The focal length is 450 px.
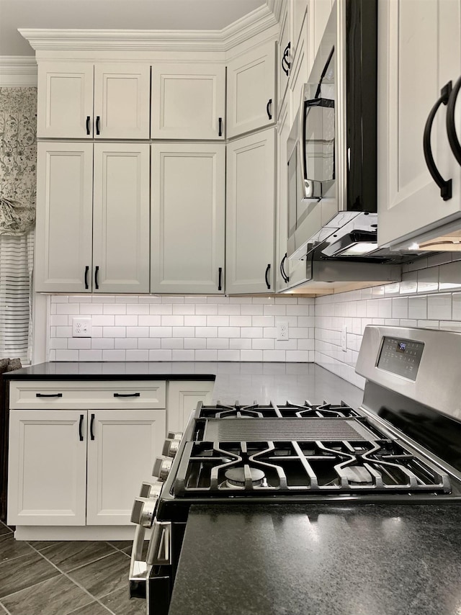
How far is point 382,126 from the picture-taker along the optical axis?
840mm

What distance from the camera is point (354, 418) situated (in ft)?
4.24

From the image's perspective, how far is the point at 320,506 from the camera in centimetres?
75

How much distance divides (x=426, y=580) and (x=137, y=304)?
8.64 feet

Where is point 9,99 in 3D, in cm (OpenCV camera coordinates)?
(-148, -140, 301)

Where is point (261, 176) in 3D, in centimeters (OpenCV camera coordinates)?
(18, -75, 258)

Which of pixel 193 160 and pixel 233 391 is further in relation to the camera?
pixel 193 160

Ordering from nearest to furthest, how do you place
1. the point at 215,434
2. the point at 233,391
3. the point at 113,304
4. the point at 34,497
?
the point at 215,434 → the point at 233,391 → the point at 34,497 → the point at 113,304

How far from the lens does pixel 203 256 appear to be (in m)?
2.72

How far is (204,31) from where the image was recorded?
2645mm

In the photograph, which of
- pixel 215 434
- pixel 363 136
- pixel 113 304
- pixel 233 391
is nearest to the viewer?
pixel 363 136

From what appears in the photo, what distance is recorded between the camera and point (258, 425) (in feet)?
4.03

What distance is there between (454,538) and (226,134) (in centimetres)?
250

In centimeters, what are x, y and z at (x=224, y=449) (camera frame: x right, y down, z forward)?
(-1, 33, 105)

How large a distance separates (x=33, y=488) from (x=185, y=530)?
2.10 metres

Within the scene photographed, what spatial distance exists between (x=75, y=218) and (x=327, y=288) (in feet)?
5.10

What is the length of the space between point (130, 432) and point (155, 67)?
2144 mm

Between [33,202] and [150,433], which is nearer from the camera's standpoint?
[150,433]

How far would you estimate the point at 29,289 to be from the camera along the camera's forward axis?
310 cm

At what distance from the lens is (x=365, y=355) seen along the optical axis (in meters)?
1.43

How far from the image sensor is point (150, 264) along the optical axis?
2.71m

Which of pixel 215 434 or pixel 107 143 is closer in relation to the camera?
pixel 215 434

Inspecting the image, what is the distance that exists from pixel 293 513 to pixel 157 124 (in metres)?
2.50
